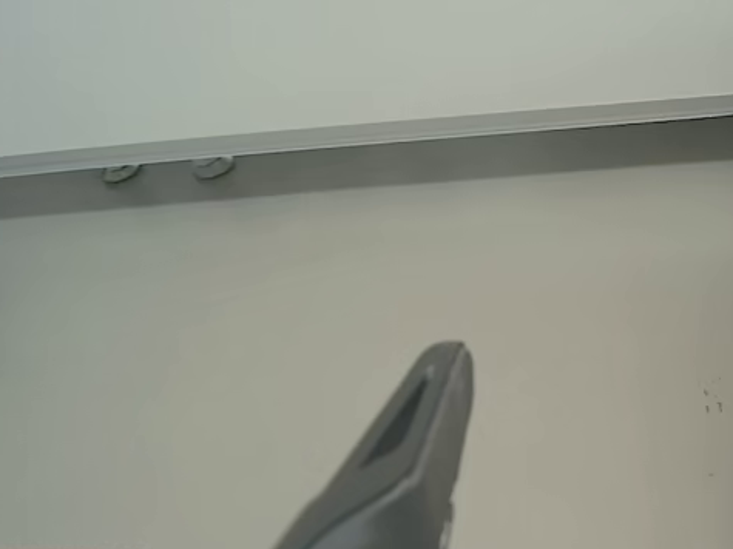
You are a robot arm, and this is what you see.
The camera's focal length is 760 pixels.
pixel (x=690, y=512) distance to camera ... 439 millimetres.
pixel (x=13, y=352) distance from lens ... 743 millimetres.
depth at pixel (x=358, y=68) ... 669 millimetres.
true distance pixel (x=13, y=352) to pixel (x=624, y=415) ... 523 millimetres.
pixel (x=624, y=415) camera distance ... 507 millimetres.
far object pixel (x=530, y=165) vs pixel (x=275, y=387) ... Pixel (x=530, y=165).
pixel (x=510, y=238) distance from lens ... 679 millimetres.
